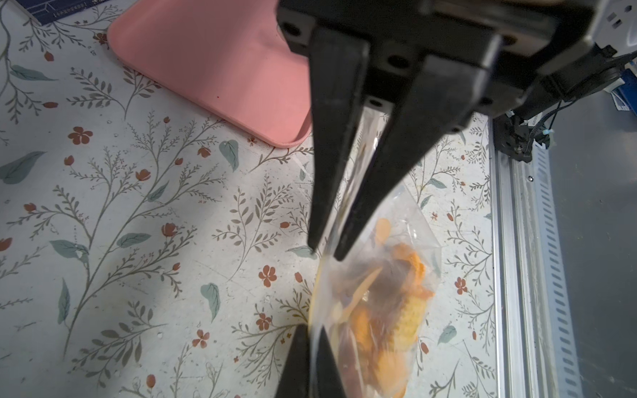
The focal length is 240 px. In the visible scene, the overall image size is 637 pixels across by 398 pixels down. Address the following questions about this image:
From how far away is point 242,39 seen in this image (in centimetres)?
29.4

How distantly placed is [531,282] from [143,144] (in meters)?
0.481

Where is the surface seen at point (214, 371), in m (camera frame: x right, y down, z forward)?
(-0.080, 0.124, 0.182)

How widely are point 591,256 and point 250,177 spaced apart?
20.79 inches

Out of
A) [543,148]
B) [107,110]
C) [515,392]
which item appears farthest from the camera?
[543,148]

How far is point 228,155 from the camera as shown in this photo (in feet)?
0.795

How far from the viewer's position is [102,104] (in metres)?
0.215

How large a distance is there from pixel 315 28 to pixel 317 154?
0.040 m

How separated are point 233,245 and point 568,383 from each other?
1.357 feet

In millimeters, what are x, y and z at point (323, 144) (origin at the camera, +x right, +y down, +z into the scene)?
(2, -20, 94)

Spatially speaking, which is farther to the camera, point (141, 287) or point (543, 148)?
point (543, 148)

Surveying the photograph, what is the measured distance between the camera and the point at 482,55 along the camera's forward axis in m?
0.075

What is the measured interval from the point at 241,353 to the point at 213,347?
22 millimetres

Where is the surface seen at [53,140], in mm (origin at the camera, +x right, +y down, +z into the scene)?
(-223, -46, 192)

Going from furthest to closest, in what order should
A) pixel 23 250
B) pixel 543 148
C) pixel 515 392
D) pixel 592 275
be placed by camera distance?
1. pixel 543 148
2. pixel 592 275
3. pixel 515 392
4. pixel 23 250

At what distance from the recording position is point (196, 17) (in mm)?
281

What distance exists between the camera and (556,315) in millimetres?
326

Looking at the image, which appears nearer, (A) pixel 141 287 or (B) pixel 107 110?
(A) pixel 141 287

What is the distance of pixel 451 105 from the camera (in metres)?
0.079

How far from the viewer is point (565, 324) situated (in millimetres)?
327

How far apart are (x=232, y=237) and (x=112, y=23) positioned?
9.21 inches

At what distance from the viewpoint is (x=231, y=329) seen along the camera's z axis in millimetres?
195

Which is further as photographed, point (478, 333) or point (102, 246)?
point (478, 333)
